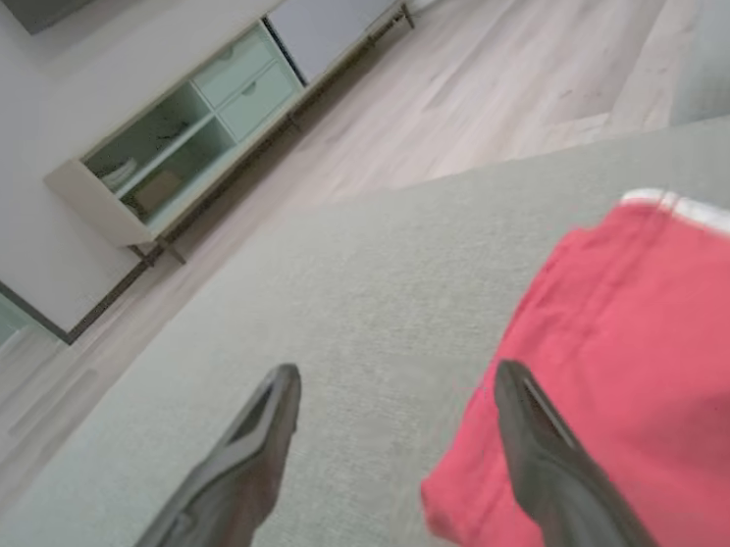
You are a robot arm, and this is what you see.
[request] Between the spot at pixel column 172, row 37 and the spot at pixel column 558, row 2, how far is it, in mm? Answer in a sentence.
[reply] Taking depth into account, the spot at pixel column 558, row 2 and the spot at pixel column 172, row 37 are 1561 mm apart.
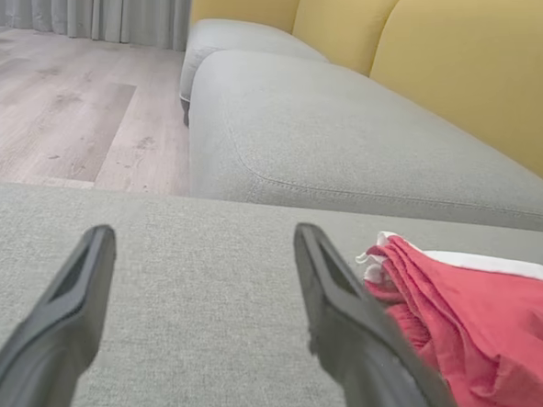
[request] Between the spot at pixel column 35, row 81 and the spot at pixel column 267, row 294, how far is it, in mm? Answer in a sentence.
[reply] Taking depth into account, the spot at pixel column 267, row 294 and the spot at pixel column 35, row 81 are 2084 mm apart.
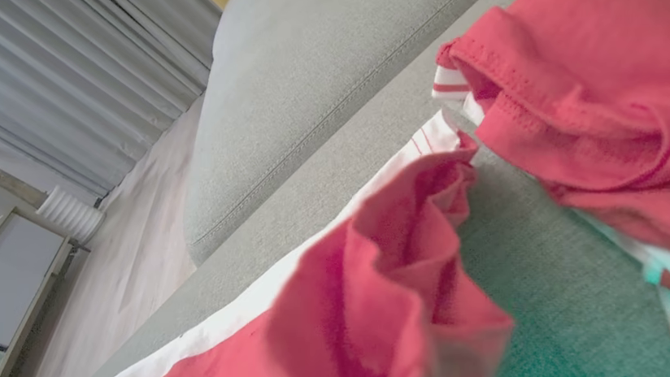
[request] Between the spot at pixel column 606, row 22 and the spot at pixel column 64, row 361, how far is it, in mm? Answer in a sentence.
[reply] Taking depth into account, the spot at pixel column 64, row 361 and the spot at pixel column 606, row 22 are 2295 mm apart.
